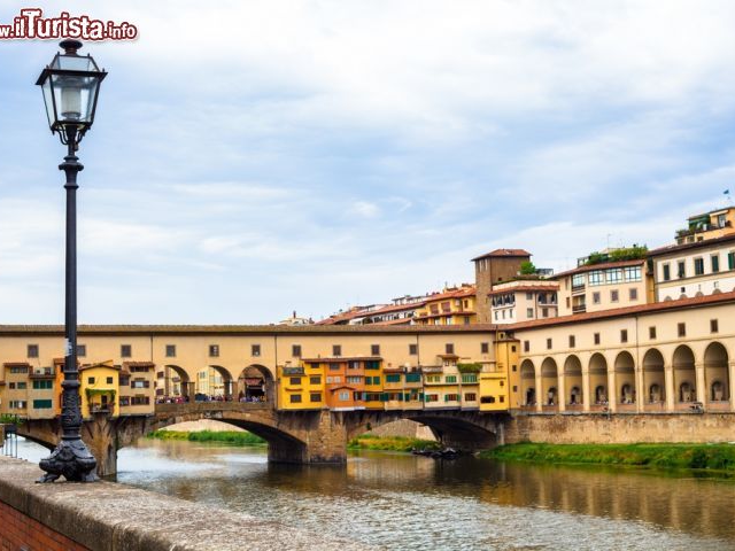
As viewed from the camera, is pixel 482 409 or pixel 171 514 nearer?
pixel 171 514

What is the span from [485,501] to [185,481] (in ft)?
57.0

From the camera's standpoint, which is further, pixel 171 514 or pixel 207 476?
pixel 207 476

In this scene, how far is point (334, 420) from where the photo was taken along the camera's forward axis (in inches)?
2548

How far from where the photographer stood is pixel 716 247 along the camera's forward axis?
71.5m

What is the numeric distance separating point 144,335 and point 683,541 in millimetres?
39638

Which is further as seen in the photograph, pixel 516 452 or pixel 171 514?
pixel 516 452

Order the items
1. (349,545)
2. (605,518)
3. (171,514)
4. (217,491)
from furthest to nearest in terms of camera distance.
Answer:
(217,491) > (605,518) > (171,514) > (349,545)

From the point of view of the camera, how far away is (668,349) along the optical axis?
59.7 metres

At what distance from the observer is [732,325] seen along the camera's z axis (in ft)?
182

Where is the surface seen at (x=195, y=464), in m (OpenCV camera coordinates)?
(-10.69, 11.77, 65.68)

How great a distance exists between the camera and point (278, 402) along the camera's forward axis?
6419 centimetres

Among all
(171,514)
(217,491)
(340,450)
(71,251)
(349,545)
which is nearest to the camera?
(349,545)

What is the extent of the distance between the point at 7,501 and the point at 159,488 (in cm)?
4142

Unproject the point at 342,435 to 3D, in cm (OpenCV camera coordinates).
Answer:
(-151, 983, 6458)

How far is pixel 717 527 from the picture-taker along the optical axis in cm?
3335

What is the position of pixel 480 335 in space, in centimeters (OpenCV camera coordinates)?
(771, 411, 7167)

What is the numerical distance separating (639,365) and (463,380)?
1174 cm

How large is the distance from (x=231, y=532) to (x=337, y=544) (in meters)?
0.85

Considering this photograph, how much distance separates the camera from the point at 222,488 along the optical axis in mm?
50016

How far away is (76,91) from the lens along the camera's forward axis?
9.32 m

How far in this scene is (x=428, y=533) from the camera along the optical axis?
3489 cm

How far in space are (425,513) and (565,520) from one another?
5757mm
